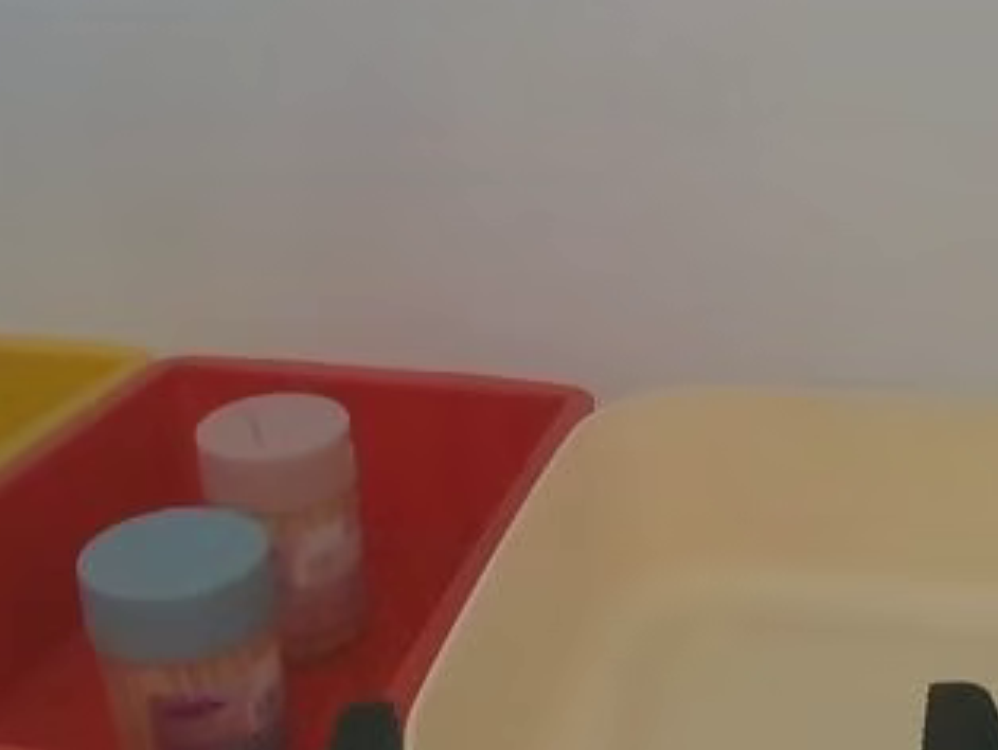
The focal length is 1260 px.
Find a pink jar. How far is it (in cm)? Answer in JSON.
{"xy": [274, 449], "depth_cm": 38.7}
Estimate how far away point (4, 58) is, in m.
0.56
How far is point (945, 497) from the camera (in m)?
0.43
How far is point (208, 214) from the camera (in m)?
0.56
